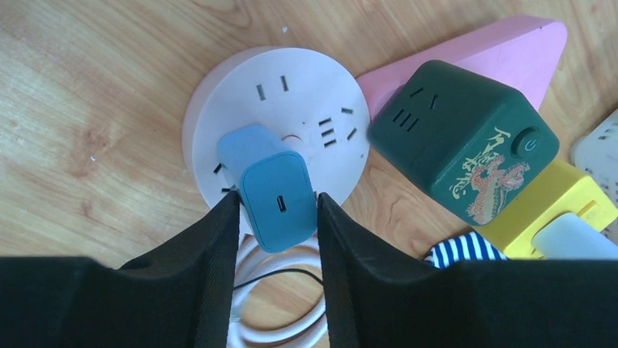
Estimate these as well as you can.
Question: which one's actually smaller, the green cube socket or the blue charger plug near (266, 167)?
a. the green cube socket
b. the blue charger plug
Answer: b

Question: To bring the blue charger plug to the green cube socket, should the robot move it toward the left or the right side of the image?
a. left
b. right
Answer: b

